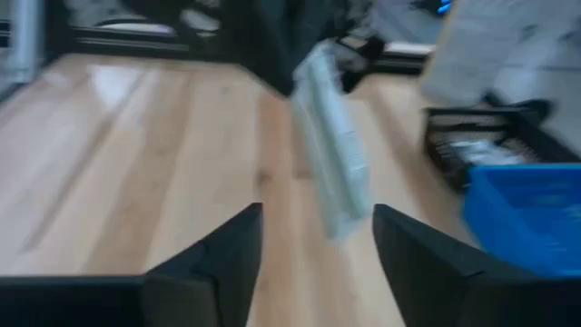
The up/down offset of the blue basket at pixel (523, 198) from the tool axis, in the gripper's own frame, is 9.4 cm down.
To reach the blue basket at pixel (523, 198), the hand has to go right.
